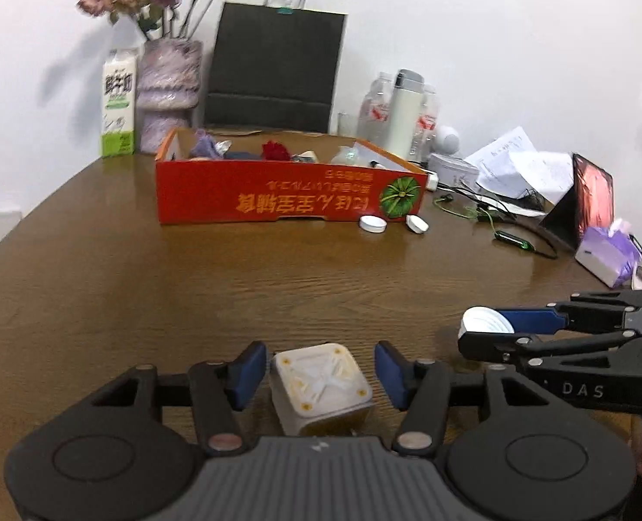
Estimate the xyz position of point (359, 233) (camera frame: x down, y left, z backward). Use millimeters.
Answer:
(-31, -43, -360)

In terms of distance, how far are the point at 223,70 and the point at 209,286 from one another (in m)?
0.484

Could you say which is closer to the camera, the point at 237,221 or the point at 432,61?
the point at 237,221

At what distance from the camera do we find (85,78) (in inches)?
20.17

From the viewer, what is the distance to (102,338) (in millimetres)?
170

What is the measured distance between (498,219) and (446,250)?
0.231 metres

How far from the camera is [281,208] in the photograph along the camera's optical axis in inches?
13.56

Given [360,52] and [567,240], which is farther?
[360,52]

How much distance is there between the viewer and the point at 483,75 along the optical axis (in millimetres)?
711

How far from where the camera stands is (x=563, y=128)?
0.837 m

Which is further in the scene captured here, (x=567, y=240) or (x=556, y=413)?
(x=567, y=240)

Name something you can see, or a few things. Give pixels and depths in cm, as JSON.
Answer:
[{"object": "cap", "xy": [485, 320], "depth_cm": 19.3}, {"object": "white cube", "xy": [322, 387], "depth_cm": 12.5}]

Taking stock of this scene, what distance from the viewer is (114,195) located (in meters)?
0.366

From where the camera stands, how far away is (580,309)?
16.0 centimetres

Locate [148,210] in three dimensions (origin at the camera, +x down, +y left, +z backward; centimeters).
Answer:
(-6.0, 20.1, -33.8)

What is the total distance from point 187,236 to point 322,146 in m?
0.333

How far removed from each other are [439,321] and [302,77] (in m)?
0.530

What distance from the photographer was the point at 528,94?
75.8cm
